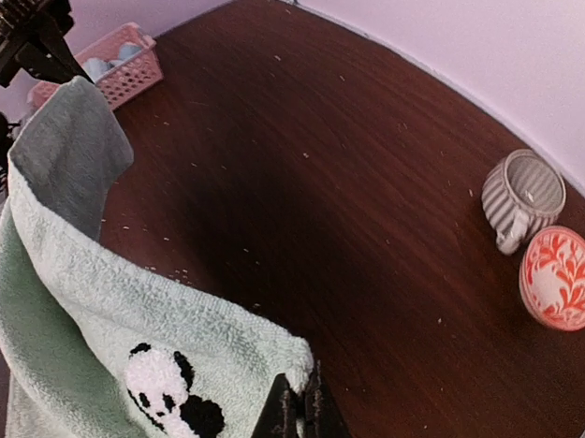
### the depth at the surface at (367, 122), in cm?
43.8 centimetres

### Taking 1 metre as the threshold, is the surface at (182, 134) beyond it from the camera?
no

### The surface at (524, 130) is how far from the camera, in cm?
41.4 centimetres

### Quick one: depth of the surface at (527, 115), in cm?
39.4 centimetres

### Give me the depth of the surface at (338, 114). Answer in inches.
17.7 inches

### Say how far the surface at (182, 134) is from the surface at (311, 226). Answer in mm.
264 millimetres

